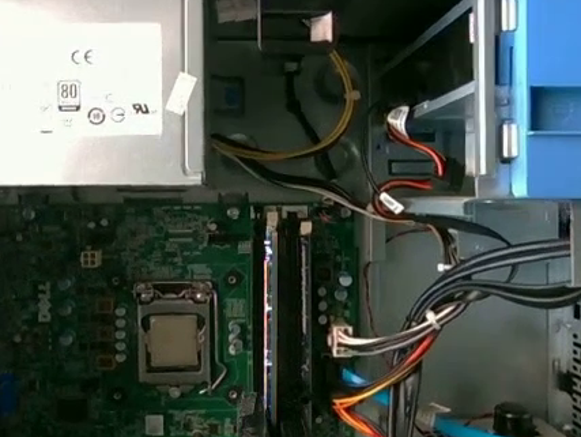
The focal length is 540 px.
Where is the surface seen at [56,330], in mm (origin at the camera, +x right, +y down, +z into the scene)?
(-151, 72, 336)

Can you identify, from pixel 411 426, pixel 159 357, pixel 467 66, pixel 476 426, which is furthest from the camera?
pixel 476 426

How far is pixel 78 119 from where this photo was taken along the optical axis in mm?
198

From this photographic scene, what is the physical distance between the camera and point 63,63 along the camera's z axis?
0.644ft

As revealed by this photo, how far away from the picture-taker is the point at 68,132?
198 millimetres

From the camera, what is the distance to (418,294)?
380 millimetres

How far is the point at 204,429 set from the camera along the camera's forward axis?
349mm

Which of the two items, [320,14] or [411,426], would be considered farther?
[411,426]

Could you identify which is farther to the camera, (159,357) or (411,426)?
(159,357)

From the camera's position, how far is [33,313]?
33.4 cm

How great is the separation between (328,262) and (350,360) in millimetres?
62

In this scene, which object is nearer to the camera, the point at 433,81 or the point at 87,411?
the point at 433,81

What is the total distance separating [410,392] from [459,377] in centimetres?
9.9

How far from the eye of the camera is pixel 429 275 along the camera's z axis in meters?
0.381

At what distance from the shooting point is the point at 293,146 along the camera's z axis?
1.185ft

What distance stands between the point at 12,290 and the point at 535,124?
307 mm

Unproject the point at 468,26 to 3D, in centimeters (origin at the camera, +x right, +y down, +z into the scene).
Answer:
(7.4, -8.0, 22.9)

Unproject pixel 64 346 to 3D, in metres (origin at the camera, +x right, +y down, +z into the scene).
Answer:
(-0.146, 0.083, 0.337)

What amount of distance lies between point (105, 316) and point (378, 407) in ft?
0.589

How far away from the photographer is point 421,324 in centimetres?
30.9

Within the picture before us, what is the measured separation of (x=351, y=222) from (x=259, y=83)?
0.362ft

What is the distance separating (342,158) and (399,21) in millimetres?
102

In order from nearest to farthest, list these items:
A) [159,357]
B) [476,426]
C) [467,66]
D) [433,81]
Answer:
[467,66]
[433,81]
[159,357]
[476,426]
